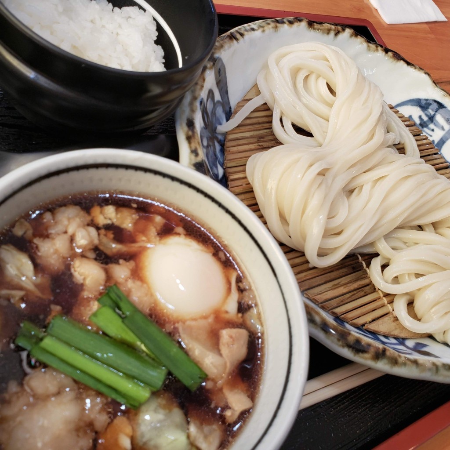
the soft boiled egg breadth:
4.1 cm
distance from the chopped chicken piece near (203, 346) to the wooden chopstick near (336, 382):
9.0 cm
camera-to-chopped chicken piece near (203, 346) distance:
26.3 cm
